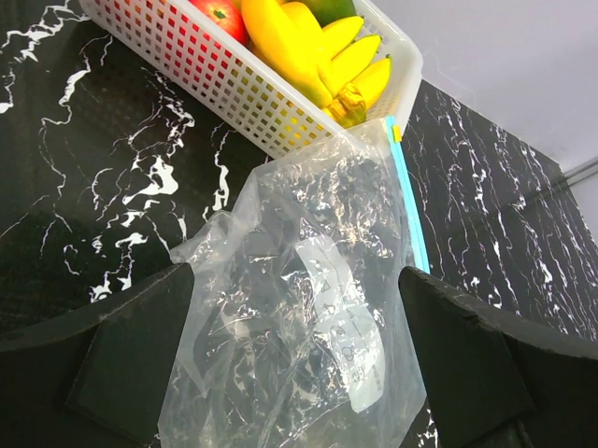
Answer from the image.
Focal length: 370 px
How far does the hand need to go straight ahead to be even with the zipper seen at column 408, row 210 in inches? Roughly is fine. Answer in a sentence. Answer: The zipper seen at column 408, row 210 is 5 inches ahead.
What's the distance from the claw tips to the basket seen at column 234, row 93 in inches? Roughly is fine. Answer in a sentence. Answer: It measures 9 inches.
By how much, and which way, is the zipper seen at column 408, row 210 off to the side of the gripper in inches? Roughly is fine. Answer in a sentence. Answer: That's 4 inches right.
